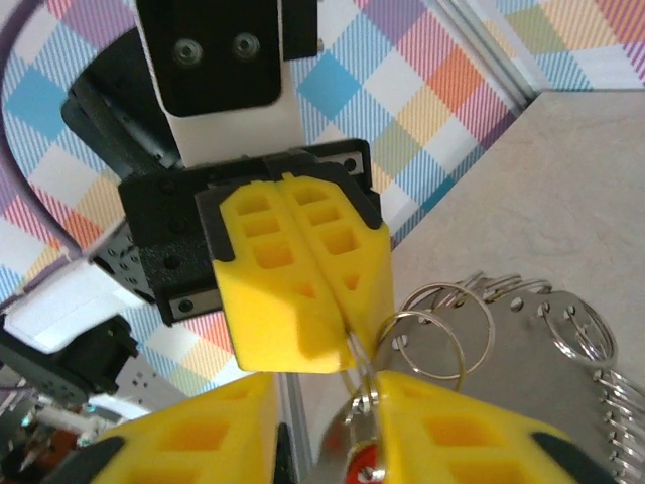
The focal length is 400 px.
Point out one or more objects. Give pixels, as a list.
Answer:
- keys (363, 470)

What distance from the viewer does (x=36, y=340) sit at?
36.7cm

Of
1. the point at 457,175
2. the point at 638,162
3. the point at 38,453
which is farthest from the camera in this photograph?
the point at 38,453

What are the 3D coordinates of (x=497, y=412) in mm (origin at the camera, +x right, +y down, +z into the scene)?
(32, 30, 70)

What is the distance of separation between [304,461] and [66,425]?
1.079m

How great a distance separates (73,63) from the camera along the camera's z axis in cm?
65.0

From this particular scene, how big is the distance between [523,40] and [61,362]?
2.627ft

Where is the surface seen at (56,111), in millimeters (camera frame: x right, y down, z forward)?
(-446, -225, 670)

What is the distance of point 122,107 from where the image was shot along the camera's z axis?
0.193 m

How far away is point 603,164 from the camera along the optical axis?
51.4cm

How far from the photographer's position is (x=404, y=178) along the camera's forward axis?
813 mm

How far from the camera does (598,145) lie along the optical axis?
0.539 metres

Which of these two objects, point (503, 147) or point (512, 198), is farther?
point (503, 147)

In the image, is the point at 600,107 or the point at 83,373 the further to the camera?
the point at 600,107

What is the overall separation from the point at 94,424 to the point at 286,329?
1.542 metres

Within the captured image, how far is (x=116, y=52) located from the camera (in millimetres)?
184

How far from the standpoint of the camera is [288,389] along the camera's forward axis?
766 mm
